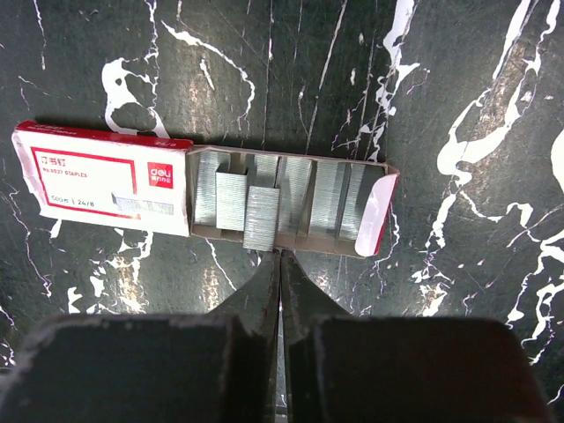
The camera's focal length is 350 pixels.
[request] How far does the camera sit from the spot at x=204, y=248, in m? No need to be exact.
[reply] approximately 0.16 m
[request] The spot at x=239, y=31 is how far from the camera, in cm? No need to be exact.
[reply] approximately 12 cm
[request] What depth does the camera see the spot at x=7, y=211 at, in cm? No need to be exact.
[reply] approximately 16 cm
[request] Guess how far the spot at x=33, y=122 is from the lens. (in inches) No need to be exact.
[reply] approximately 5 in
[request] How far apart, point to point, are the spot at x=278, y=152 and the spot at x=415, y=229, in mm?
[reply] approximately 68 mm
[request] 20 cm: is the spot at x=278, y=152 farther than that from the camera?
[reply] nope
